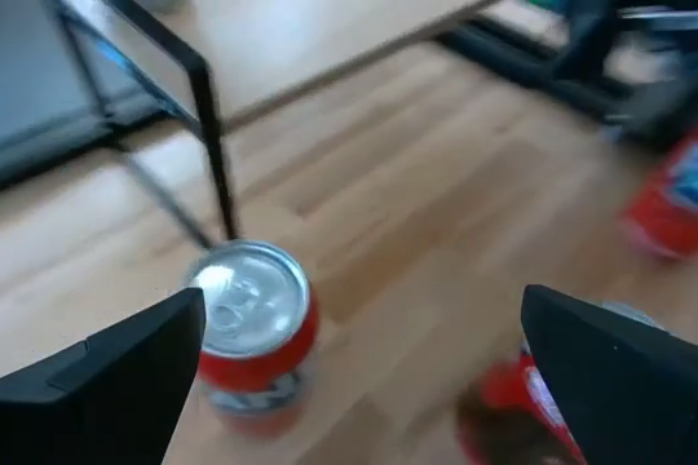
Prompt: Bucketing x into two bins where bin 0 is the left half, which does the red Fanta can seen at 680,213 fall in, column 1 or column 0?
Response: Column 1

Prompt: If you covered the left half of this photo with your hand, would most of the red Fanta can seen at 680,213 still be visible?
Response: Yes

Prompt: Seen from the camera, to align the gripper with the red cola can seen at 250,277, should I move the gripper left or right?
Response: Left

